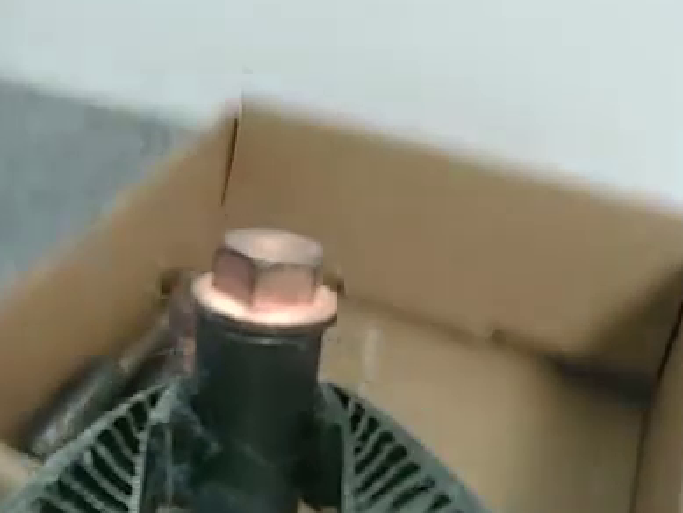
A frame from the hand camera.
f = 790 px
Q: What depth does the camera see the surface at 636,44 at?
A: It's about 288 millimeters away.
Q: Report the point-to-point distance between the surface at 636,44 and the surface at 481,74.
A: It comes to 56 millimeters.
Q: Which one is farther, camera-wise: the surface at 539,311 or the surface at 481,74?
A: I'd go with the surface at 481,74.
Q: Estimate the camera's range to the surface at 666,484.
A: 180 millimeters or so.
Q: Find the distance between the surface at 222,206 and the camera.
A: The camera is 272 millimeters from the surface at 222,206.
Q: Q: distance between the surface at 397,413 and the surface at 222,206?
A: The distance is about 94 millimeters.
